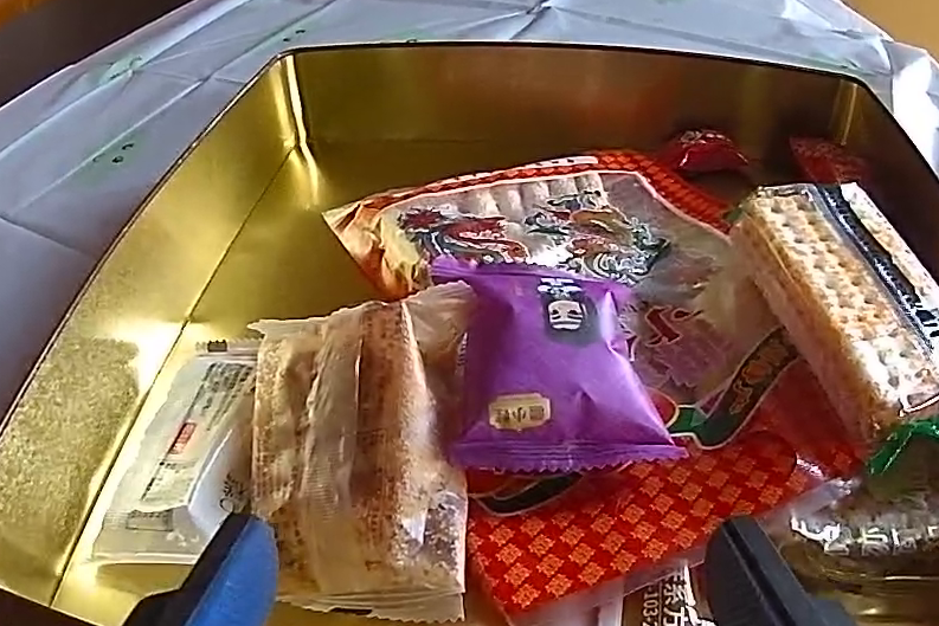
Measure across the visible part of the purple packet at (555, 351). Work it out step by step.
True span ≈ 5.4 cm
Endpoints: (546, 266), (570, 476)
Span in pixels = sqrt((570 - 546)^2 + (476 - 266)^2) = 211 px
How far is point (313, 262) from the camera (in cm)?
28.1
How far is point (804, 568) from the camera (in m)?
0.160
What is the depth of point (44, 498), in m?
0.172
